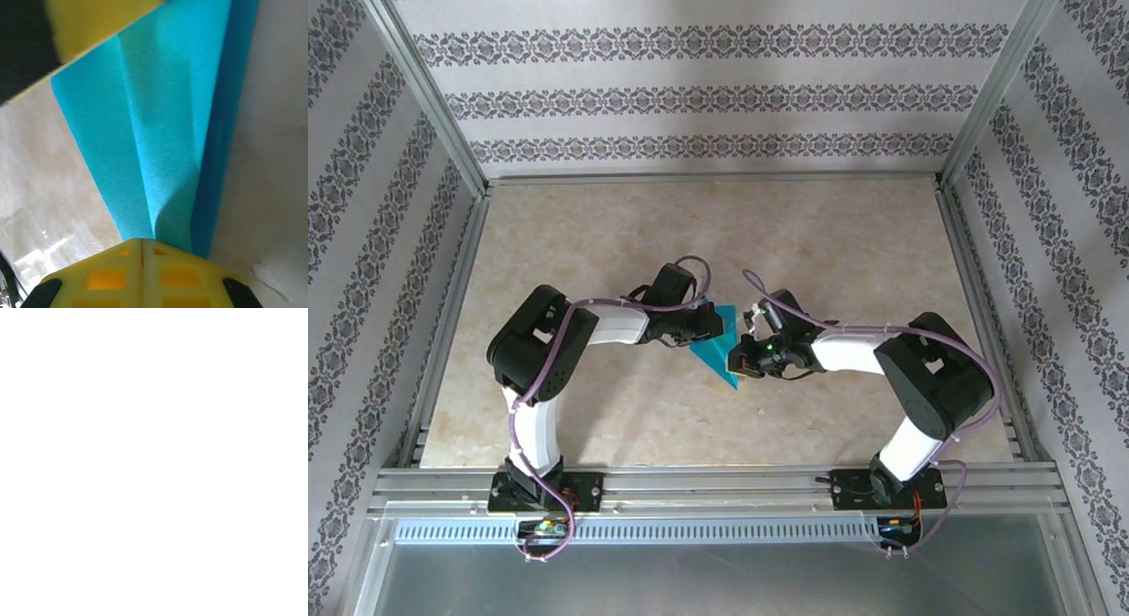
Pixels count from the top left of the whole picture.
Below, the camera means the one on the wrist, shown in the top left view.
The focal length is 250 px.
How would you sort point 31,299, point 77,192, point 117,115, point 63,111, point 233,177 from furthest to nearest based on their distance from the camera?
1. point 77,192
2. point 63,111
3. point 117,115
4. point 233,177
5. point 31,299

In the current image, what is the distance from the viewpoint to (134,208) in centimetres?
10.4

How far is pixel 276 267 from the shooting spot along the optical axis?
0.073 meters

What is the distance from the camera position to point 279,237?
70 millimetres

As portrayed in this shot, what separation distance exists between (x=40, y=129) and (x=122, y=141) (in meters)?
0.081

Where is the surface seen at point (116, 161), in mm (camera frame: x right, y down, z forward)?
(-16, 3, 104)

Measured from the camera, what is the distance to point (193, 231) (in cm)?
8.6

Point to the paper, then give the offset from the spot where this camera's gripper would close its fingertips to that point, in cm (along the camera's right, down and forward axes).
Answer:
(158,128), offset (0.6, -4.5, -0.8)

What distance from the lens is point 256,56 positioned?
63mm

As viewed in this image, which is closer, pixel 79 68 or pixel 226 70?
pixel 226 70

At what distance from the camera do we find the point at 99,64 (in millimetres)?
95

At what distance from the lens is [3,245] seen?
309 millimetres

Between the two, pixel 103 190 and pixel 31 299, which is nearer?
pixel 31 299

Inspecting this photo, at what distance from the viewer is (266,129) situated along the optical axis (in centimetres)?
6.5

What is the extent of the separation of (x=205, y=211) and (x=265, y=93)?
0.131 feet

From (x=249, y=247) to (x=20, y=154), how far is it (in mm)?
173

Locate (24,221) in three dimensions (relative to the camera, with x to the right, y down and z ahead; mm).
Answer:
(-118, 62, 221)

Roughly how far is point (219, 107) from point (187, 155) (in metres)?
0.018
